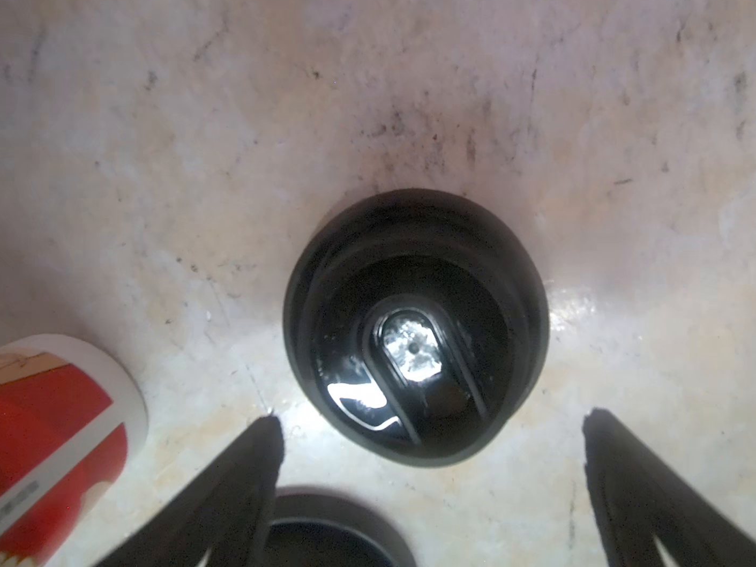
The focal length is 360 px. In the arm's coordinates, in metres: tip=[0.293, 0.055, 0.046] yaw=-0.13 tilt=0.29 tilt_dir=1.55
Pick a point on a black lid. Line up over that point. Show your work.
Black lid: at (415, 325)
Going straight down, the gripper lands at: (433, 399)
Offset right in the picture ≈ -0.006 m
Offset up in the picture ≈ 0.023 m
Picture right, in the arm's axes = (cos(yaw), sin(yaw)) = (cos(-0.13), sin(-0.13)) = (0.992, -0.130)
Picture up, in the arm's axes = (-sin(yaw), cos(yaw)) = (0.130, 0.992)
Move = offset right · picture right + offset up · picture up = -0.006 · (0.992, -0.130) + 0.023 · (0.130, 0.992) = (-0.003, 0.024) m
Goal = tip + move = (0.293, 0.055) + (-0.003, 0.024) = (0.290, 0.079) m
Distance to move = √((-0.003)² + 0.024²) = 0.024 m
Lined up already (within 0.02 m)? 0.024 ≥ 0.02, so no
